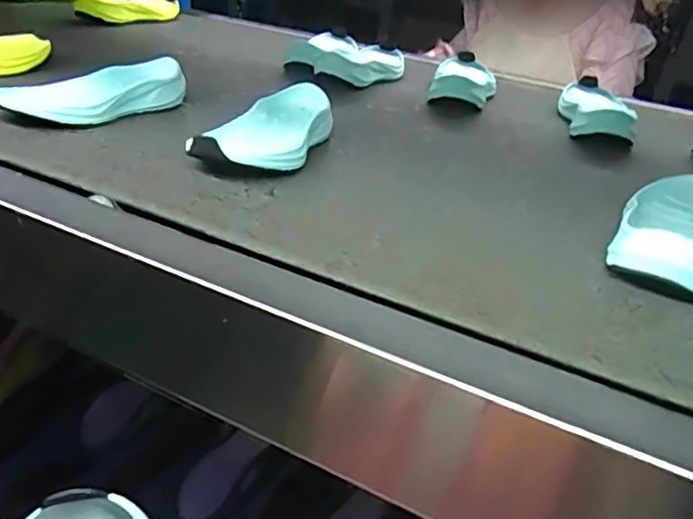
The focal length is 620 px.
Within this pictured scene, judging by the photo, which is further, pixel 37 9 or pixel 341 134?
pixel 37 9

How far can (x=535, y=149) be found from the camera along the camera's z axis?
2.137 feet

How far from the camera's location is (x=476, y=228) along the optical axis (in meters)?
0.456

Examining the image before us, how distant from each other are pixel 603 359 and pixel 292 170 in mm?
289

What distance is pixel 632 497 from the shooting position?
59.3 centimetres

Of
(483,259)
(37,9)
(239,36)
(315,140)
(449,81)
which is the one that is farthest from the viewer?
(37,9)

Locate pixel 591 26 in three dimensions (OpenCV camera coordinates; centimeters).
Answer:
(49.1, -46.9, 123.6)

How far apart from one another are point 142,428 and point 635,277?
2.172 feet

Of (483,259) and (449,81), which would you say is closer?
(483,259)

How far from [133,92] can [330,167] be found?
0.708ft

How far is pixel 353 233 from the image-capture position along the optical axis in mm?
436

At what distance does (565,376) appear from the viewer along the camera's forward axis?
0.305 metres

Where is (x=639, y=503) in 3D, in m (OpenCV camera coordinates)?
(0.280, 0.233, 0.588)

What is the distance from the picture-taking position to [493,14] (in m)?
1.392

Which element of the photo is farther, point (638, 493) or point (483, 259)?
point (638, 493)

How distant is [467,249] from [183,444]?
0.546 m

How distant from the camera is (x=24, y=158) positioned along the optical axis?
0.490 metres

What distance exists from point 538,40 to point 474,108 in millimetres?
639

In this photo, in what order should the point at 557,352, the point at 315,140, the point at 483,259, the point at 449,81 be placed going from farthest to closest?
the point at 449,81, the point at 315,140, the point at 483,259, the point at 557,352

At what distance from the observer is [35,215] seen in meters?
0.403

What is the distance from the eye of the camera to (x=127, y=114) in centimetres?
60.6

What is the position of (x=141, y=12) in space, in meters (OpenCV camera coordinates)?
(-0.358, -0.433, 1.077)

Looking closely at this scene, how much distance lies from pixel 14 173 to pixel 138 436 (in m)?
0.474
